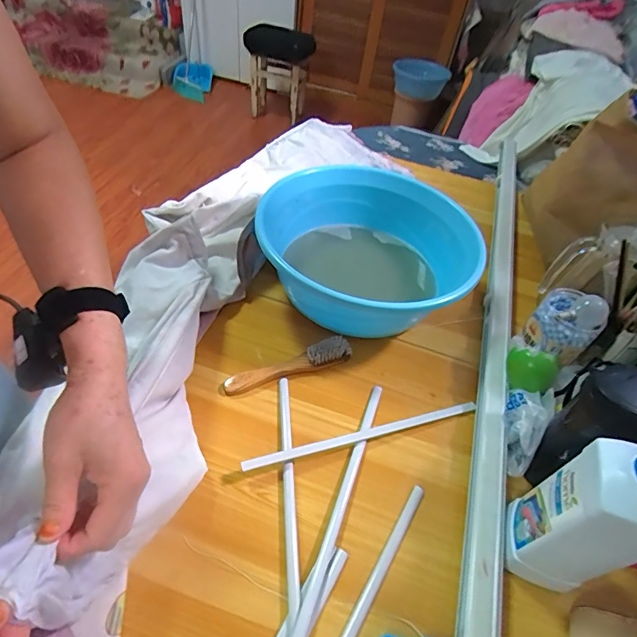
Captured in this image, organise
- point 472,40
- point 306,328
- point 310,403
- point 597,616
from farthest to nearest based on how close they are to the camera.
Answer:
1. point 472,40
2. point 306,328
3. point 310,403
4. point 597,616

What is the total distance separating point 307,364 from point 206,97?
7.640 feet

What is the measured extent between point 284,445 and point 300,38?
2.196m

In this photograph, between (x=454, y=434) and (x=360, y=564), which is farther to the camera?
(x=454, y=434)

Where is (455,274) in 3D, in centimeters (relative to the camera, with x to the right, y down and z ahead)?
(23.0, -7.2, 75.3)

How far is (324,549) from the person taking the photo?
1.596ft

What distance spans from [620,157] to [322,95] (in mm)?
2058

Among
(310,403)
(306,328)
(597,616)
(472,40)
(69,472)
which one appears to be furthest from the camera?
(472,40)

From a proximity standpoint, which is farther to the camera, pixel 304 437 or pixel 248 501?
pixel 304 437

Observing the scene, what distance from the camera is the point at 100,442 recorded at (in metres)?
0.309

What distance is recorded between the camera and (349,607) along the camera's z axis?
17.96 inches

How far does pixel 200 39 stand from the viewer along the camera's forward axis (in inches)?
95.61

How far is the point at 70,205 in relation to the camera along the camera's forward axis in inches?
14.21

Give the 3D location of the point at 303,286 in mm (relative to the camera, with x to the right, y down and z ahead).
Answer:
(-21, -42, 605)

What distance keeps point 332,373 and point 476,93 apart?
3.990 ft

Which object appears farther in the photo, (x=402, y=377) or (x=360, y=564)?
(x=402, y=377)

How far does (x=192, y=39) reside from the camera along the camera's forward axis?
2.470 m

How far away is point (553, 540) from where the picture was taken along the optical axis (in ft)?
1.419

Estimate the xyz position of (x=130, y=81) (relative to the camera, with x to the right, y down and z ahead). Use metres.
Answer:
(-1.051, -1.318, 2.468)

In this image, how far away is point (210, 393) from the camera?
601 millimetres

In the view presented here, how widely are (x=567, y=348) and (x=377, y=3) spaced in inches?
79.71

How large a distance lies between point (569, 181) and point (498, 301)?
0.874 feet

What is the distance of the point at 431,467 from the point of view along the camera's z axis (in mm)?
575
